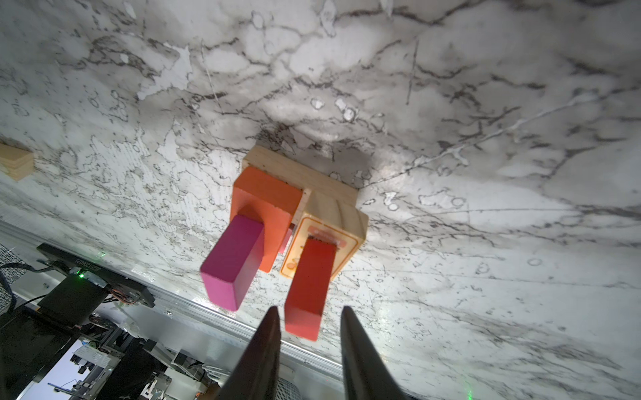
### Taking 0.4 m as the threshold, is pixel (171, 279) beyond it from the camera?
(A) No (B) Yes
A

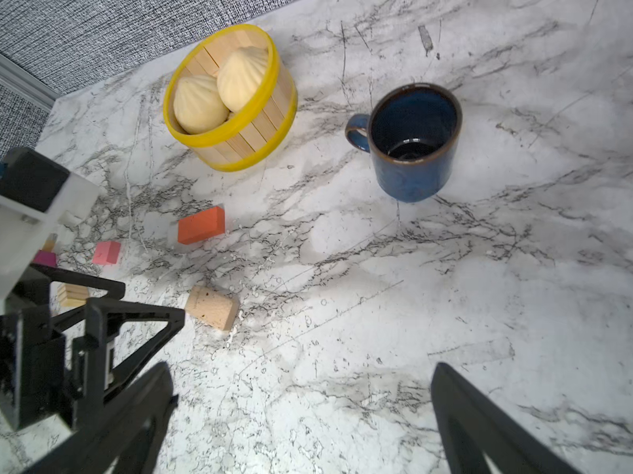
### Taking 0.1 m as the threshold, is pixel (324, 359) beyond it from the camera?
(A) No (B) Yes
B

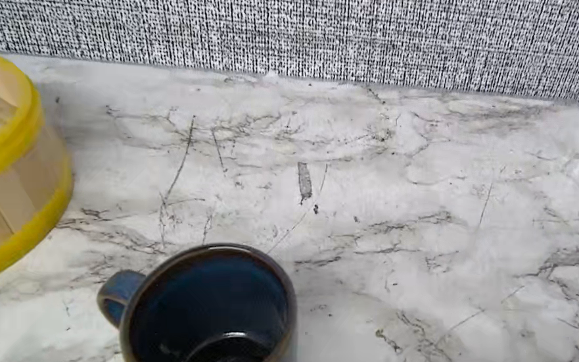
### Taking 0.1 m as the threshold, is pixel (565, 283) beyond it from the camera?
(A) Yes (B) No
A

